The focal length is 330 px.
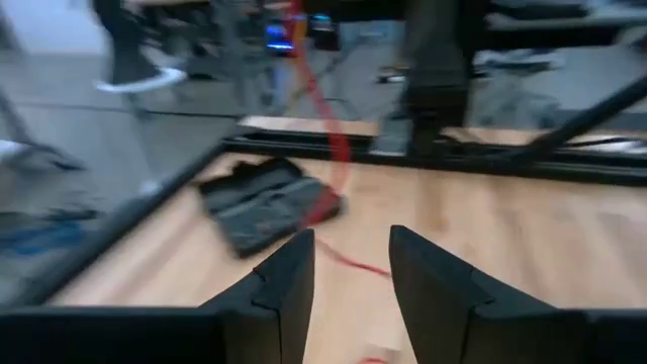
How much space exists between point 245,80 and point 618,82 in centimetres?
326.1

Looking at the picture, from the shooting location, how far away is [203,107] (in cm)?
317.6

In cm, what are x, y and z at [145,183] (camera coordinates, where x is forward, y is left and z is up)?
(203.3, 113.1, 1.0)

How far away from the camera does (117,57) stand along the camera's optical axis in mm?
1552

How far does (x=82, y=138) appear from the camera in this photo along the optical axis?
2.712 meters

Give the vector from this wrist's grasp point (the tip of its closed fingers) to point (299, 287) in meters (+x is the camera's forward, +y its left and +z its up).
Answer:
(-0.040, 0.016, -0.003)

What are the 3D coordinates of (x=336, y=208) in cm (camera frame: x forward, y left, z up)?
(43.8, -1.3, -3.2)

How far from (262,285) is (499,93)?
10.392 ft

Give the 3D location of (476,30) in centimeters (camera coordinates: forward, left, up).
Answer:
(77.7, -36.0, 36.9)

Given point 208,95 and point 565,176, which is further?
point 208,95

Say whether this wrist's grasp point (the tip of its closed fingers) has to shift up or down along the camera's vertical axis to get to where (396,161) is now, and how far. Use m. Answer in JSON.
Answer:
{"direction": "up", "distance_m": 0.058}

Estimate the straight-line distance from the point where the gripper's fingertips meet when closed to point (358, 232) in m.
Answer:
0.310

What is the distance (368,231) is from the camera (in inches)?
16.31

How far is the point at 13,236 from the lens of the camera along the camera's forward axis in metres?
1.655

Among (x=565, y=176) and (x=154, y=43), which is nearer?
(x=565, y=176)

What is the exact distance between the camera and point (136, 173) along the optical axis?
214.1cm

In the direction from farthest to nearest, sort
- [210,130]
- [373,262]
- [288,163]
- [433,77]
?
[210,130] > [288,163] > [433,77] > [373,262]

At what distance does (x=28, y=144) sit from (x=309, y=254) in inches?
119.00

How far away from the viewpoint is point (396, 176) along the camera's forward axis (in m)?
0.520

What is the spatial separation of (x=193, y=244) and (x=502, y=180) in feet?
1.470

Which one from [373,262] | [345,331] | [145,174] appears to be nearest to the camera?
[345,331]

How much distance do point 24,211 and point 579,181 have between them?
2481 mm

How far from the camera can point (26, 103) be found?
355.1 centimetres

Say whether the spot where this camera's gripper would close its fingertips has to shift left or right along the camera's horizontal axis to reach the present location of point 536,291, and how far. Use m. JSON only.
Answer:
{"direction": "right", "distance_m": 0.199}

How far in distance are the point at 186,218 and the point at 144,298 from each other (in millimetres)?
136

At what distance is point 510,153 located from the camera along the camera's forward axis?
50.4cm

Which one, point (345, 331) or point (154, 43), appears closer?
point (345, 331)
